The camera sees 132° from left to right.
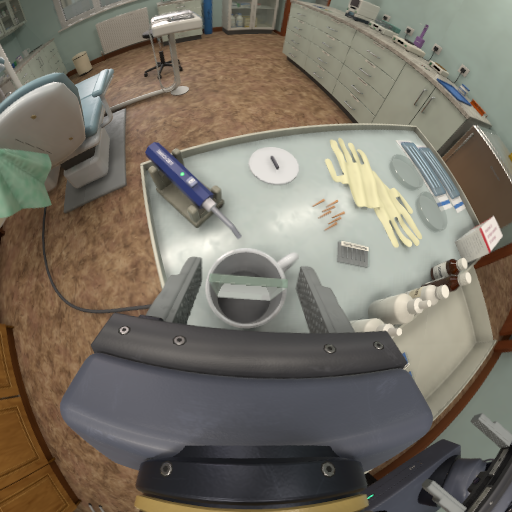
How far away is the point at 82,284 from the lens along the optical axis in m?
1.033

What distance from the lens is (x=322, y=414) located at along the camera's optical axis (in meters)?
0.045

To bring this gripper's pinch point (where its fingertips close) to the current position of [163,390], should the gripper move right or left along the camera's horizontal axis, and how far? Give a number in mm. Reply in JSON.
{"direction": "left", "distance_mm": 20}

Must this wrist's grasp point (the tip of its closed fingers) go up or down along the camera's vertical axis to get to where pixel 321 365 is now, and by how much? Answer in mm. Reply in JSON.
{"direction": "down", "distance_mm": 21}

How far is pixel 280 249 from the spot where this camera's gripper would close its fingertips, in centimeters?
16.3

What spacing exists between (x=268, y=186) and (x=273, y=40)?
3779 millimetres

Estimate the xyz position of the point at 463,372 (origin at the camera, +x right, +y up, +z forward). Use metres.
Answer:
(0.524, -0.294, 0.331)

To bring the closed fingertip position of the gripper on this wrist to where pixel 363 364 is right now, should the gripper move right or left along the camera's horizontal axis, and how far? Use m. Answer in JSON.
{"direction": "right", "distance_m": 0.040}

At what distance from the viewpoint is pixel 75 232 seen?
1125 mm

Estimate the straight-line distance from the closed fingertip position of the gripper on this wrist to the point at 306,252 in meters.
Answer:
0.178

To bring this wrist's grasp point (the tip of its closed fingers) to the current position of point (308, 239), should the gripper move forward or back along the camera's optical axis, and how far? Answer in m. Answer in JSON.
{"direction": "forward", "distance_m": 0.166}

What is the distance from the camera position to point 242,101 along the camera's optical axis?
1.608 meters

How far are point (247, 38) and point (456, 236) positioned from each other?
385.5 centimetres

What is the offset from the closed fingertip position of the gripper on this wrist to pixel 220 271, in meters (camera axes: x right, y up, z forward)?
(-0.036, -0.005, 0.088)

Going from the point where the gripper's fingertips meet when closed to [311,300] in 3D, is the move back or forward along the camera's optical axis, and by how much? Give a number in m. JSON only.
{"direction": "back", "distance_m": 0.036}

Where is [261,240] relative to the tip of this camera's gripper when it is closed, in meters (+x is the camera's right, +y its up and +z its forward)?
(0.012, 0.035, 0.159)

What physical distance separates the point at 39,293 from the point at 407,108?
2.748 meters

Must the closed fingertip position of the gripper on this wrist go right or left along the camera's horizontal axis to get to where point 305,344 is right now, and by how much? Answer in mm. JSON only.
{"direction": "right", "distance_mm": 21}

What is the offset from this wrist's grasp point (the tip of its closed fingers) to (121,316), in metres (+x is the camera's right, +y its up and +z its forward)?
(-0.046, -0.010, -0.093)

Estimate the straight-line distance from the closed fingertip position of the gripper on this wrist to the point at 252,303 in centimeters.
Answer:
13.3
